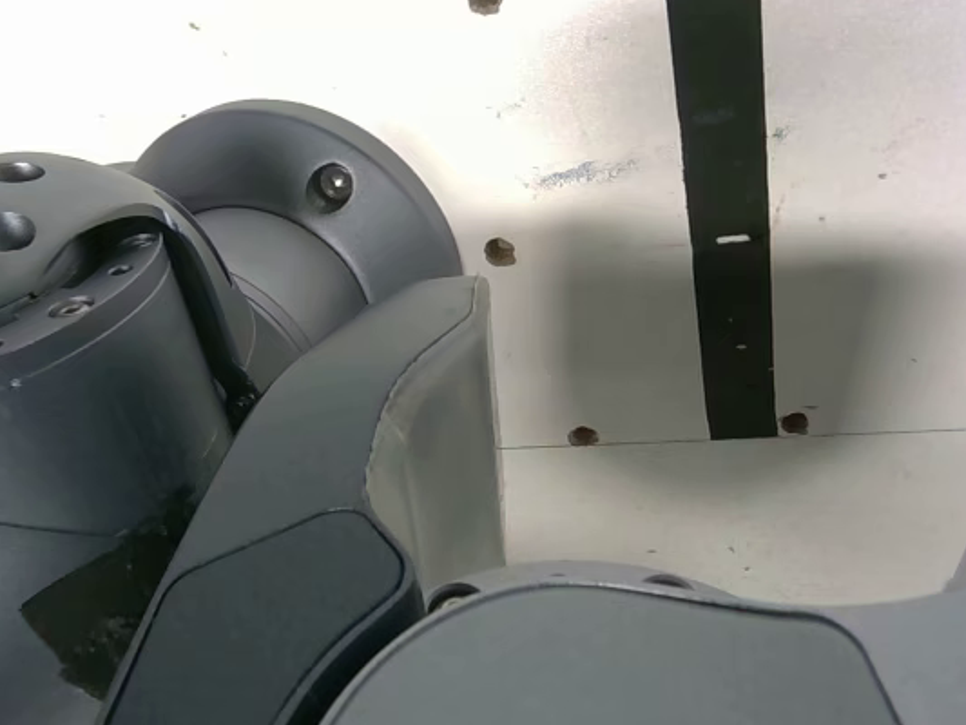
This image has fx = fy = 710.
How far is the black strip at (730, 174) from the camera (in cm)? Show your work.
Actual size ≈ 2.0 cm
Endpoints: (683, 176), (766, 173)
Apparent size = sqrt((766 - 683)^2 + (176 - 173)^2) = 83 px
Distance from the camera = focal length * actual size / apparent size = 710 * 2.0 / 83 = 17.1 cm
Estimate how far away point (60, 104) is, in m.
0.201
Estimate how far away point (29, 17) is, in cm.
18.9
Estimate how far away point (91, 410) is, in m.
0.102
